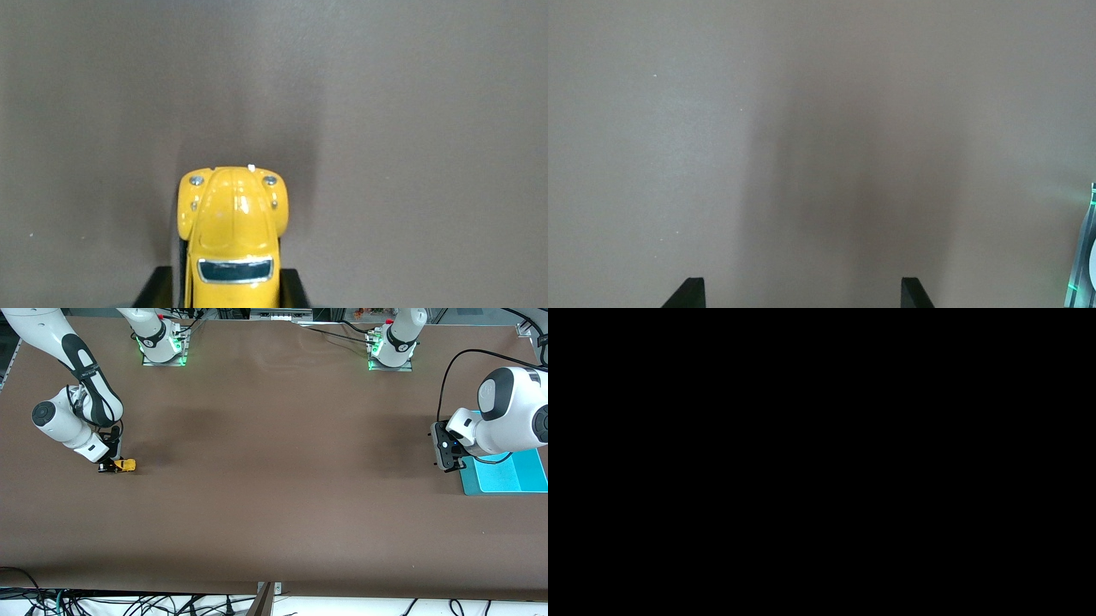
Query: what is distance of the car seen at (230, 248) to the camera
Result: Around 5.2 inches
Query: Horizontal and vertical move so the jaws point at the car seen at (230, 248)?
Result: Right: 0.1 inches, then up: 1.2 inches
